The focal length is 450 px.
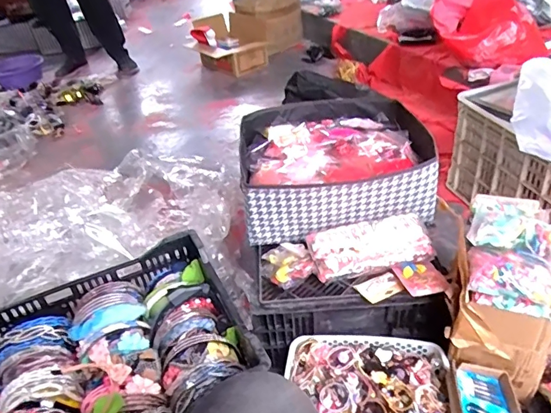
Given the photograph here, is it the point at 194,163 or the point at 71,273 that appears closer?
the point at 71,273

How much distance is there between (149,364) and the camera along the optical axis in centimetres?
81.7

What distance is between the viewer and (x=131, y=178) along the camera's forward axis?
52.87 inches

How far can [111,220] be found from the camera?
107.9 centimetres

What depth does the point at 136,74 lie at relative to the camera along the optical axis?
8.905 feet

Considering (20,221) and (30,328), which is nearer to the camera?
(30,328)

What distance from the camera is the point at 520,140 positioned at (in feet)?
3.301

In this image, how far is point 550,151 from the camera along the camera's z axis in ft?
3.173

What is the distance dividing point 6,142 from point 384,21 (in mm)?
1860

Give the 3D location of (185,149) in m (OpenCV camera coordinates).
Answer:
(-0.387, -0.246, 1.967)

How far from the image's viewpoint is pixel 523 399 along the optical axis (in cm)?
82.9

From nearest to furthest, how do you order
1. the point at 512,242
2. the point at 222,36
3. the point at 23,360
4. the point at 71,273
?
the point at 512,242
the point at 23,360
the point at 71,273
the point at 222,36

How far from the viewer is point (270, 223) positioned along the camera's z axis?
96.2 centimetres

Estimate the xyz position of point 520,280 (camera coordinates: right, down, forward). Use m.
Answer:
(0.396, 0.119, 0.734)

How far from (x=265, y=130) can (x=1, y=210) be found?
70.7cm

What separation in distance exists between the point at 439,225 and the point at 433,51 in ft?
3.128

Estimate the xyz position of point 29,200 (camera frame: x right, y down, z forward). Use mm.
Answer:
(-686, -17, 1268)

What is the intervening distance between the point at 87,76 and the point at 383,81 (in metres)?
1.686

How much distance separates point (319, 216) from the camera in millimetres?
940

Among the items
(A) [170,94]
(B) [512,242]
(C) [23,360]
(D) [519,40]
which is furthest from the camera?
(A) [170,94]

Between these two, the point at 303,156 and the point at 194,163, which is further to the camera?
the point at 194,163

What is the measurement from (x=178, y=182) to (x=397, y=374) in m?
0.875

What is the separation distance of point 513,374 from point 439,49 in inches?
57.27
